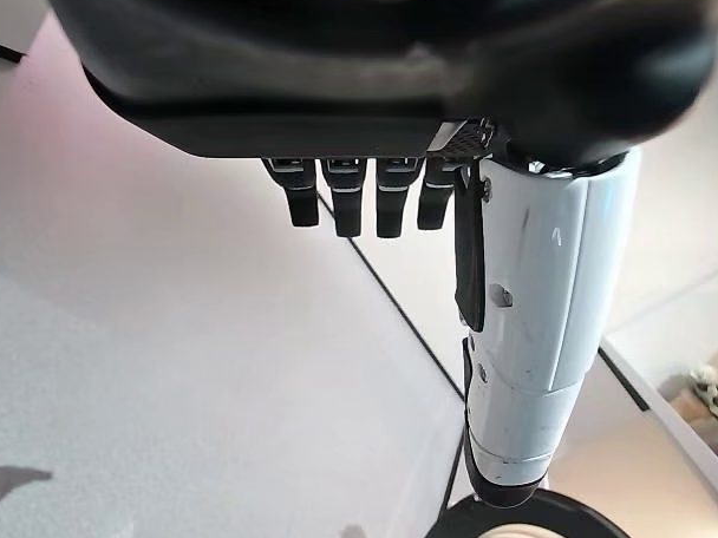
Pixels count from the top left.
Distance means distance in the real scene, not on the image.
Let me check the distance from the point at column 397, row 465 to the point at column 387, row 476.
2.4 inches
Checking: how far is the point at column 64, row 267 from my camera right now?
28.4 inches
Depth check: which is nearer the camera, the point at column 379, row 335 or the point at column 187, row 223?
the point at column 187, row 223
Which of the point at column 428, row 249 and the point at column 397, row 465 is at the greater distance from the camera?
the point at column 428, row 249
Tell me which of the point at column 387, row 476 and the point at column 348, row 522 sits nearer to the lens.
the point at column 348, row 522
need distance the point at column 348, row 522 to the point at column 428, row 249
38.9 inches
How far is it from the point at column 187, row 223 over to the point at column 64, row 267?
13.5 inches
